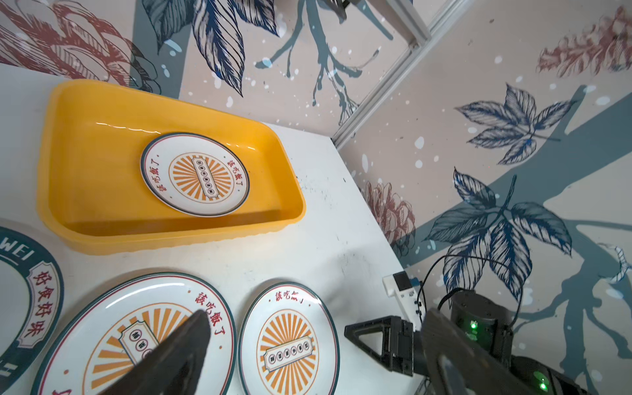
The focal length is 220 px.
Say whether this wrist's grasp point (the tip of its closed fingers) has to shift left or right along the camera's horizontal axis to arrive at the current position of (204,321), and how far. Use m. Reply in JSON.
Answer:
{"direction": "left", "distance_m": 0.045}

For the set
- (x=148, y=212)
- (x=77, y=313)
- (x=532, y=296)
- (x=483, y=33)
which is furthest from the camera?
(x=483, y=33)

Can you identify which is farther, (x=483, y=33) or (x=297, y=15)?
(x=483, y=33)

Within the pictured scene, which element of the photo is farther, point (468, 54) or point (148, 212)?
point (468, 54)

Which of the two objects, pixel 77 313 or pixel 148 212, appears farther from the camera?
pixel 148 212

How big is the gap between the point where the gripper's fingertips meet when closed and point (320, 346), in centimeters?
35.7

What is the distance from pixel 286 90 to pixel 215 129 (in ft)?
0.836

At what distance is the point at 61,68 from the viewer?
375 millimetres

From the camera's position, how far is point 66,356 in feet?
0.730

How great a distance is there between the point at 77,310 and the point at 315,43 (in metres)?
0.623

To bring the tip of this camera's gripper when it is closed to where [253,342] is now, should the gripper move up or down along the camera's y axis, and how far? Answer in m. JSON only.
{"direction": "down", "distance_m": 0.157}

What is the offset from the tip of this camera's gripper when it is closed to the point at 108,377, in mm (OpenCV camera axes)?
(-213, 128, 135)

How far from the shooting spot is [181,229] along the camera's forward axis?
13.86 inches

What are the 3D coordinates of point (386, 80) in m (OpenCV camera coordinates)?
(0.243, -0.353, 0.748)

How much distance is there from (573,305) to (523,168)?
11.42 inches

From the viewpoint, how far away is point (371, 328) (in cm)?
34.6

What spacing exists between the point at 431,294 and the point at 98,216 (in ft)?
2.628

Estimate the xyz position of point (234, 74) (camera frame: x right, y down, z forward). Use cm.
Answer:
(-19.0, -26.2, 52.7)

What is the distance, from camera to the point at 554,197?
1.600ft

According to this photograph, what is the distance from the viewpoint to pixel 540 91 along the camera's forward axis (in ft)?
1.632

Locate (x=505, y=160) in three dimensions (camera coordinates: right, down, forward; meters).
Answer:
(0.468, -0.073, 0.545)

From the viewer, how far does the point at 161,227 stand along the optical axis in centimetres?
33.6

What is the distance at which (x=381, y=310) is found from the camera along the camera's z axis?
1.733 ft

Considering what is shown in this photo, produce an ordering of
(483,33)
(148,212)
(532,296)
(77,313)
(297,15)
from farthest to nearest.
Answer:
(483,33) → (532,296) → (297,15) → (148,212) → (77,313)

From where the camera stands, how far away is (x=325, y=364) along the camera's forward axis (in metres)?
0.376

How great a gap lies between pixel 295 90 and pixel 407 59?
1.213 ft

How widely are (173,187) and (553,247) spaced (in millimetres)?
783
